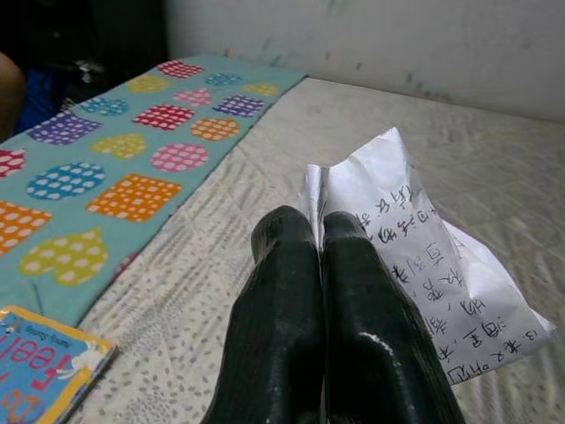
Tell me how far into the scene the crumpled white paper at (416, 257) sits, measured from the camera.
I'd estimate 108 mm.
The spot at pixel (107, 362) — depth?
426 mm or so.
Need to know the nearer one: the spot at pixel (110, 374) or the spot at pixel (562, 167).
It looks like the spot at pixel (110, 374) is nearer.
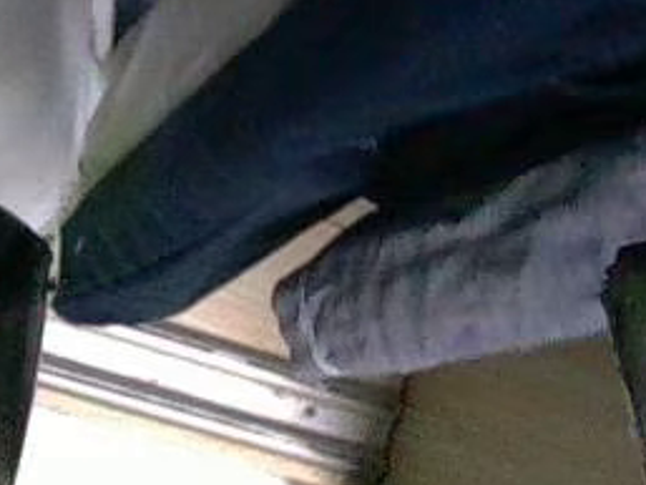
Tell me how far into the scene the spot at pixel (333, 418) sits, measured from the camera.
I'd estimate 757 mm.
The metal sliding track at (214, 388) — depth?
747 mm or so.
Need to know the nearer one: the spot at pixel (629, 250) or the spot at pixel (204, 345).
It looks like the spot at pixel (629, 250) is nearer.
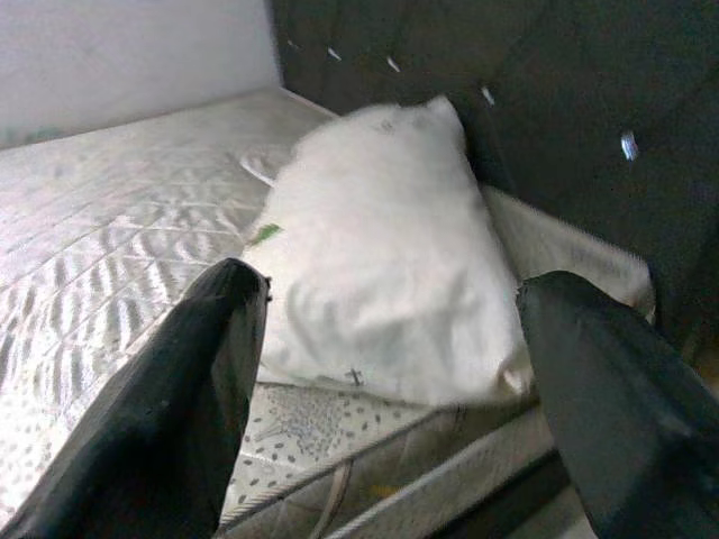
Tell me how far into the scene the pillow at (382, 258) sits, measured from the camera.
I'd estimate 465 mm.
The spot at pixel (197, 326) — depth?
71 mm or so.
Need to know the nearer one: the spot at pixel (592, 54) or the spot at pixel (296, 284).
It looks like the spot at pixel (296, 284) is nearer.
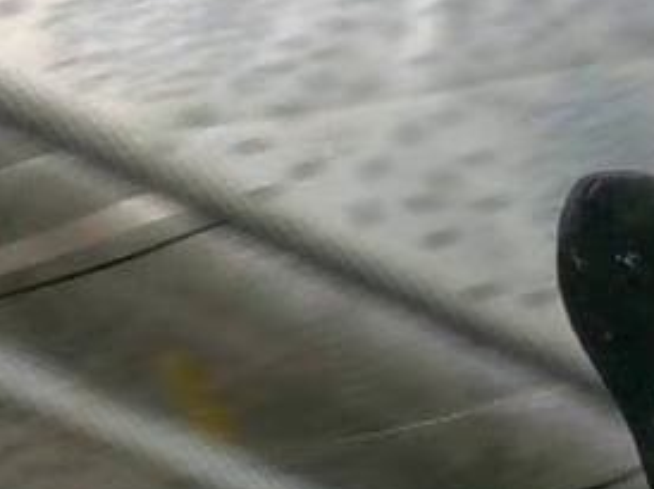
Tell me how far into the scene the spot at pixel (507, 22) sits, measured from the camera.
I'd estimate 340 mm.
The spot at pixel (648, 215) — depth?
91 mm or so.
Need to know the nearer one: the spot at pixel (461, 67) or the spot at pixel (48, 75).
It looks like the spot at pixel (48, 75) is nearer.
